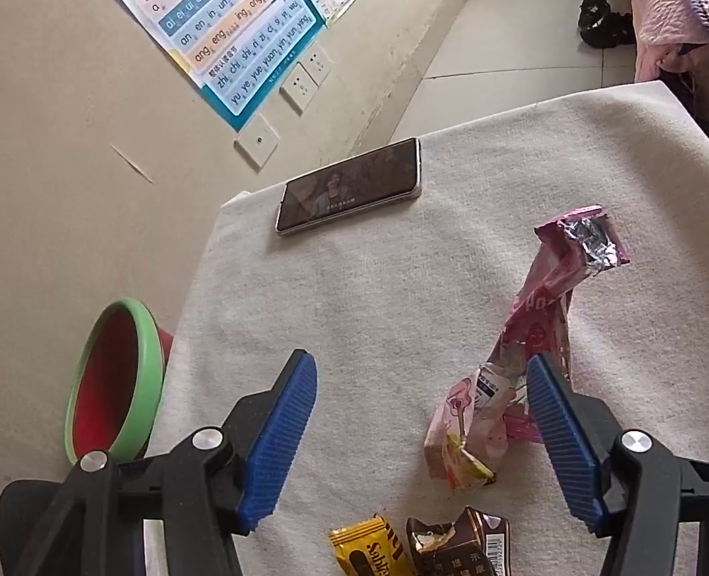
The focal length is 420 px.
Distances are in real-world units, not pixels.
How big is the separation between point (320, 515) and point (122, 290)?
0.57 meters

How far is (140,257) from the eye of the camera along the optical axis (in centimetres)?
67.6

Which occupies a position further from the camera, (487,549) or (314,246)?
(314,246)

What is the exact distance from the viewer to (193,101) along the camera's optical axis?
695 mm

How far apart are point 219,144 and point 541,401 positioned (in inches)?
31.53

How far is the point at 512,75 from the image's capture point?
104.3 cm

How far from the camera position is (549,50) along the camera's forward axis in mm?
1016

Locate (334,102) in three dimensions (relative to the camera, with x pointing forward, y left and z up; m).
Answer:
(0.986, 0.061, 0.471)

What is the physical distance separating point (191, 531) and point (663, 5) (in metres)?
0.55

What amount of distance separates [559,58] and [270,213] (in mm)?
1045

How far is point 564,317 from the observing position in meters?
0.20

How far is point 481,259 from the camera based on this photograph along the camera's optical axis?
29.4 centimetres

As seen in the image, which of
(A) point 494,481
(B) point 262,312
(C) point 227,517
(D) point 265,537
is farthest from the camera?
(B) point 262,312

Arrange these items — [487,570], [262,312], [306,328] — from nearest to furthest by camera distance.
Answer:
1. [487,570]
2. [306,328]
3. [262,312]

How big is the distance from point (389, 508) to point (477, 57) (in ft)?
4.39

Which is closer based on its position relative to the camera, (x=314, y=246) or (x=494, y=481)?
(x=494, y=481)

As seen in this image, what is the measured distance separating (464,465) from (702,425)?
14.0cm

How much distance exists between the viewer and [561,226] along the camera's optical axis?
0.18 metres

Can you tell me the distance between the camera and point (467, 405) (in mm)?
207

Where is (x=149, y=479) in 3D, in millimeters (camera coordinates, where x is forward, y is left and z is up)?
(72, 43, -39)

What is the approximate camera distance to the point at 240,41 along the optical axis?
73.6cm

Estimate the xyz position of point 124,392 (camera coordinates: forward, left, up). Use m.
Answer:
(0.583, 0.376, -0.171)

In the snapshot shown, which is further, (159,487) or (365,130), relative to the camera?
(365,130)
